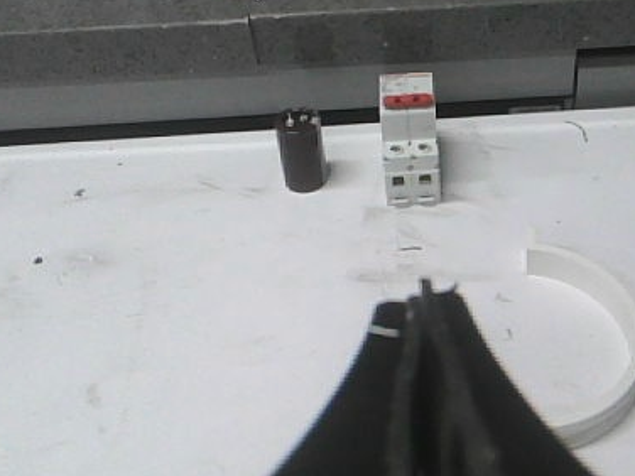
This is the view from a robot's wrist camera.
Query: Determine whether the breaker seen at [407, 98] is narrower than 2.1 cm. Return JSON.
Result: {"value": false}
Query: Can you tell me whether the breaker seen at [407, 98] or the dark cylinder seen at [299, 124] is the bigger object? Return JSON.
Result: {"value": "breaker"}
Query: Hey, how wide's the dark cylinder seen at [299, 124] (centimeters)? Return JSON.
Result: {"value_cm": 2.6}
Query: From the camera, how far is the dark cylinder seen at [299, 124] (centimeters)? Return JSON.
Result: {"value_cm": 53.5}
Query: Where along the depth axis is the breaker seen at [407, 98], counting from the camera (centimeters)? Return JSON.
Result: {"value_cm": 51.7}
